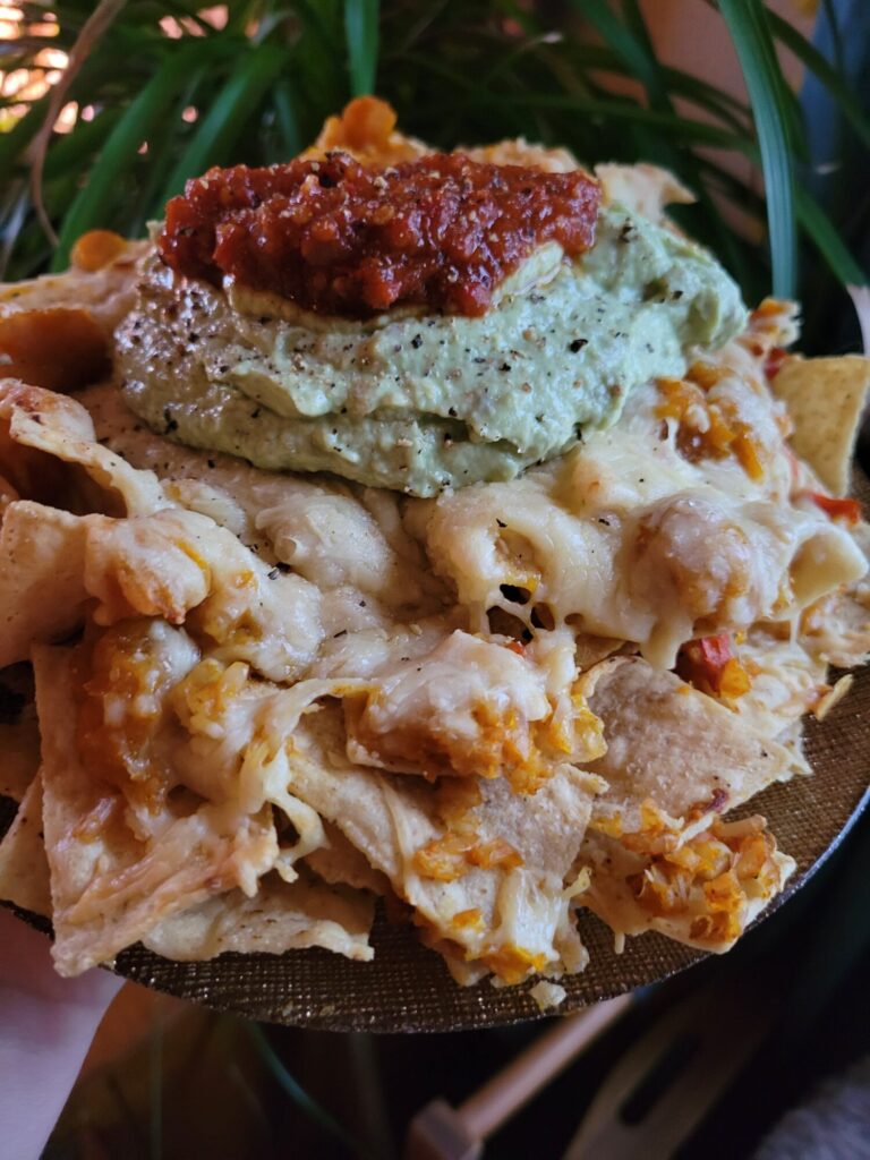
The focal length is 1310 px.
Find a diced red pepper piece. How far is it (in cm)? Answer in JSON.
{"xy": [714, 666], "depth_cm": 25.4}
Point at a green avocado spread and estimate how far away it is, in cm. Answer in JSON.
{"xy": [428, 363], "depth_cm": 23.6}
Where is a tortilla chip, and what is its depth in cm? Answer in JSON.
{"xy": [122, 858], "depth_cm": 21.1}
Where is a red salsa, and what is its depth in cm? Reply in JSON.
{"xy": [377, 230], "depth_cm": 23.9}
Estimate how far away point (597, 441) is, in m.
0.251
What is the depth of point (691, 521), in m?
0.230
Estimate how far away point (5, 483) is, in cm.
23.7
